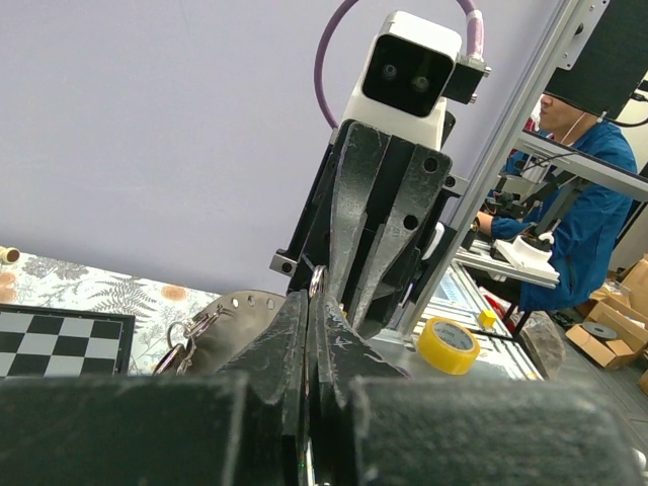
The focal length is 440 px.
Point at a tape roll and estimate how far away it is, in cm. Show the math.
Location: (448, 346)
Edge pixels: (422, 333), (474, 359)
Span in the image = √((474 − 422)² + (359 − 333)²) = 58 px
True span ≈ 9.9 cm
Depth = focal length × true span / span in the image = 440 × 9.9 / 58 = 75.1 cm
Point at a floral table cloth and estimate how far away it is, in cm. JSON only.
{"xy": [42, 282], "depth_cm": 64.2}
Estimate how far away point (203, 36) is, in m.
0.591
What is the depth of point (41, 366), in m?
0.496
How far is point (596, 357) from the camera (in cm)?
282.9
